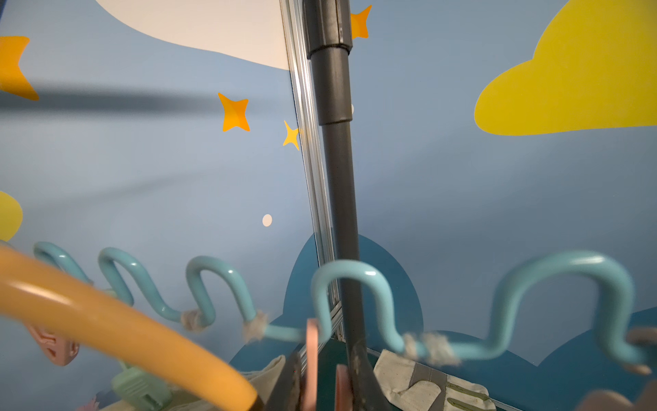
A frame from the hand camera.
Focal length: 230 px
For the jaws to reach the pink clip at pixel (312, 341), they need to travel 0.2 inches to the left, 0.4 inches up and 0.1 inches back.
